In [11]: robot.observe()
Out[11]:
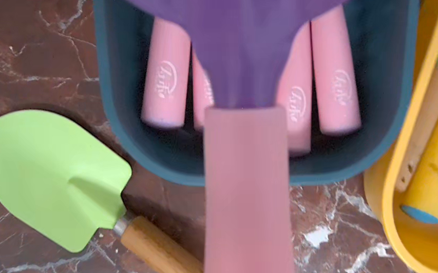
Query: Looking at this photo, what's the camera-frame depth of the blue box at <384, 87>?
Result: 201 mm
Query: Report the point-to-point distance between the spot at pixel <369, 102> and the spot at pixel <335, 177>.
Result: 56 mm
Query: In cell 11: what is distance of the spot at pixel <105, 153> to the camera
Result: 256 mm
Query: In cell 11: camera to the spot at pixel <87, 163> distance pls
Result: 259 mm
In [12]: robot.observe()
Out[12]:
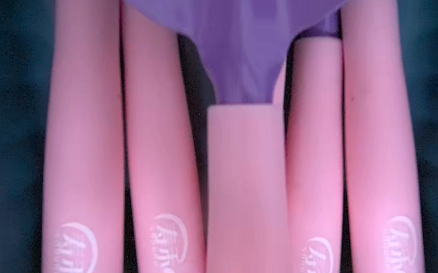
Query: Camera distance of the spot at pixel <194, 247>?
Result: 123 mm
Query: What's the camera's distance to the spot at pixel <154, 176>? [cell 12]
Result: 120 mm
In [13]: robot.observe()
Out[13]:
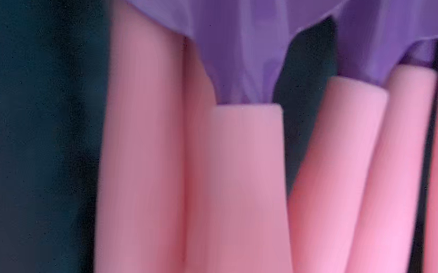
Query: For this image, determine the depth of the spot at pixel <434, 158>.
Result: 105 mm
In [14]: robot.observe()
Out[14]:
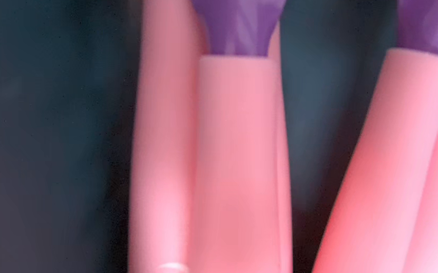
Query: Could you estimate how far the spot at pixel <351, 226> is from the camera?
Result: 93 mm
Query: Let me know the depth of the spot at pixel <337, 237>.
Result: 95 mm
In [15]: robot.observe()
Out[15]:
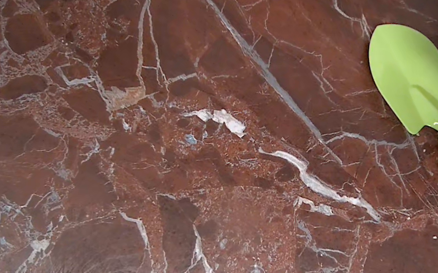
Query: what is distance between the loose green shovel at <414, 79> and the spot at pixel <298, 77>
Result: 111 mm
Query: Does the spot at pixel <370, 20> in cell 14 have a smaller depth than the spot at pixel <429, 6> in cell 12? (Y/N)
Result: Y
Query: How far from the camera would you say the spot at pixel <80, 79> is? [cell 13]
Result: 108 mm
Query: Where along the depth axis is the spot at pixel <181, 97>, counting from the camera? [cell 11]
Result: 217 mm
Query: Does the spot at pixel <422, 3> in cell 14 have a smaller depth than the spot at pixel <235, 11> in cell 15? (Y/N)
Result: Y
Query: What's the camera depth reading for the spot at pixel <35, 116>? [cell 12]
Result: 131 mm
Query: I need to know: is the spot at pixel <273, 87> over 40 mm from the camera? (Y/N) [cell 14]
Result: Y
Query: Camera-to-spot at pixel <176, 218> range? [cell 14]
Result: 85 mm
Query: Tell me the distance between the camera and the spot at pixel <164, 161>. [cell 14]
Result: 84 mm
